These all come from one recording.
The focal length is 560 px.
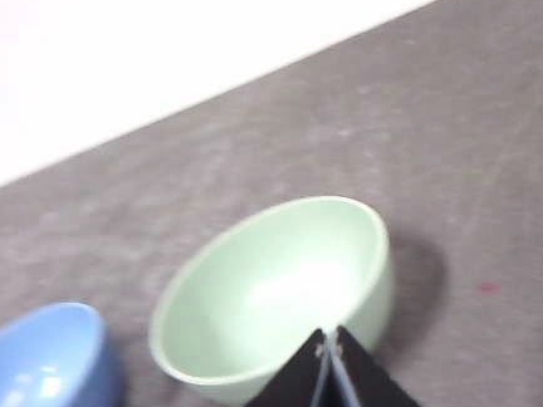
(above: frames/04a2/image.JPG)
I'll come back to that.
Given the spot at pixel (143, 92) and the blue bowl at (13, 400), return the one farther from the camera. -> spot at pixel (143, 92)
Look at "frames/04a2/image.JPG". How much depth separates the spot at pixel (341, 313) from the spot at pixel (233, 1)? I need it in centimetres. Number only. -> 40.2
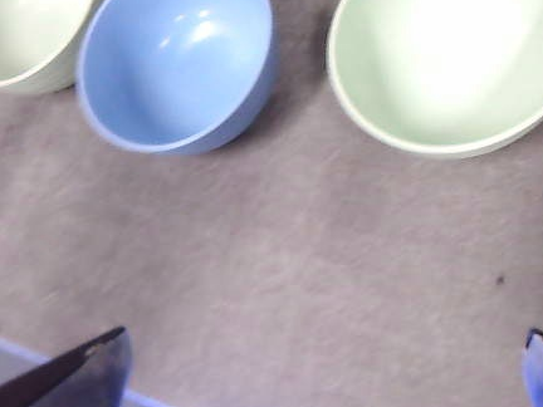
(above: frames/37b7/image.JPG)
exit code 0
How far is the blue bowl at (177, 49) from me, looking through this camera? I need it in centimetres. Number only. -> 42.7
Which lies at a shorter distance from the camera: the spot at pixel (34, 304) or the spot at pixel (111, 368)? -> spot at pixel (111, 368)
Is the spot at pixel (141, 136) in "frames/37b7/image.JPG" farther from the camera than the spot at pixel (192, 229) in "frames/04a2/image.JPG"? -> No
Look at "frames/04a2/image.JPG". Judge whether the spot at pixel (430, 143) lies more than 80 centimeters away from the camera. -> No
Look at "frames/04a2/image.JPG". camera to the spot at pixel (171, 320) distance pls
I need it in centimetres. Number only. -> 32.7
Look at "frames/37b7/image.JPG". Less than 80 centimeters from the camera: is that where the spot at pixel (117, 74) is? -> Yes
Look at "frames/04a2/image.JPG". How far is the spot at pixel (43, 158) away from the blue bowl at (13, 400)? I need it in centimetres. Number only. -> 57.1
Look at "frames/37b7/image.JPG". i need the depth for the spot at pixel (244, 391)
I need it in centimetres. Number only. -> 34.6
